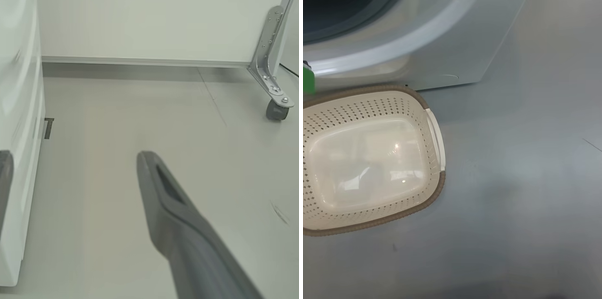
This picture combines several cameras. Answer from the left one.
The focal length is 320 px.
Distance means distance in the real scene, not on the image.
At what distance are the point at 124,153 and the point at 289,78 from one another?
62.6 centimetres

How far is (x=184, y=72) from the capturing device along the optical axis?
1.059 metres

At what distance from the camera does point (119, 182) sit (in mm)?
641

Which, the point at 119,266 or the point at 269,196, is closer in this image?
the point at 119,266

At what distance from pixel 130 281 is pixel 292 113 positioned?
0.649 m

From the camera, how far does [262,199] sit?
661mm

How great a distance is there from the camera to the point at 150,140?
0.756 meters

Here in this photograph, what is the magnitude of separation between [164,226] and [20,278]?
446 mm

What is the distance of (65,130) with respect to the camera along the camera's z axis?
752 millimetres

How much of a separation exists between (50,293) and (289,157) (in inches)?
22.70

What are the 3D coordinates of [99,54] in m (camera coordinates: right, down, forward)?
(-0.132, -0.257, 0.847)

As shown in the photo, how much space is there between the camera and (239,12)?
84.5 cm

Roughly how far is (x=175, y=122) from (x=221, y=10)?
0.287 meters

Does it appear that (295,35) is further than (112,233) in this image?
Yes

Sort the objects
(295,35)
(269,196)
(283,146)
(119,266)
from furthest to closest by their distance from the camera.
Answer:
(295,35) → (283,146) → (269,196) → (119,266)

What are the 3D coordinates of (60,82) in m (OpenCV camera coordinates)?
(-0.267, -0.206, 0.932)

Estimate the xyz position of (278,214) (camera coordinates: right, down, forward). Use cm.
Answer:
(22.3, 11.6, 63.8)

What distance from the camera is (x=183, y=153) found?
736 mm

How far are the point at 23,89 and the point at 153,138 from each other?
1.217 feet

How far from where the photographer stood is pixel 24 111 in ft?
1.573

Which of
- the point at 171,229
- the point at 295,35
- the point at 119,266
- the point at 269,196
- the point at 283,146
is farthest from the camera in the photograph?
the point at 295,35

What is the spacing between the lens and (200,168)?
0.708 meters
